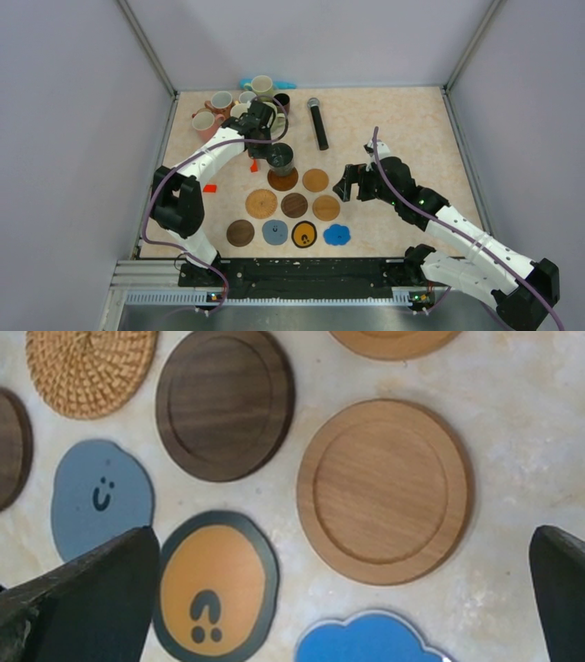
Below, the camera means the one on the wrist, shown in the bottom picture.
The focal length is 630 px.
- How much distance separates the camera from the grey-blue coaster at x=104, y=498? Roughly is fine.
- Roughly 15 inches from the viewpoint.
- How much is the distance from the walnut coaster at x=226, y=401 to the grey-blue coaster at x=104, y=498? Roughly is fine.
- They're about 4 inches apart.
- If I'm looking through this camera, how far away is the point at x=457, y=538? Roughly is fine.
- 11 inches.
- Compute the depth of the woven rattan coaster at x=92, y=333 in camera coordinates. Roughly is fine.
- Maybe 16 inches.
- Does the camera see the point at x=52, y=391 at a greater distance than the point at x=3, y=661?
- yes
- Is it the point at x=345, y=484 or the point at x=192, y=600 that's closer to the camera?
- The closer one is the point at x=345, y=484.
